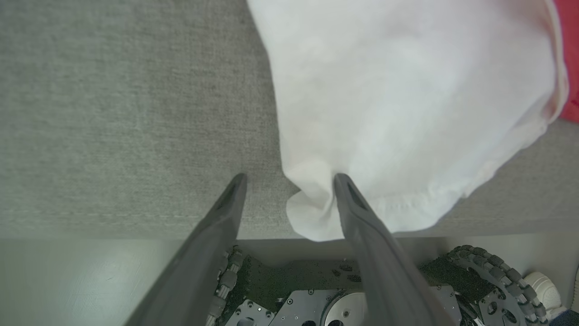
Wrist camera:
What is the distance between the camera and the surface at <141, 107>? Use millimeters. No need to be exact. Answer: approx. 82 mm
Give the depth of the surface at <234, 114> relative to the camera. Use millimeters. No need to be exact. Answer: approx. 89 mm
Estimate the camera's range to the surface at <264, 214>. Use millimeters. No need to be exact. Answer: approx. 115 mm
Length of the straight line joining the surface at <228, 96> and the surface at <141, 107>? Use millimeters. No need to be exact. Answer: approx. 33 mm
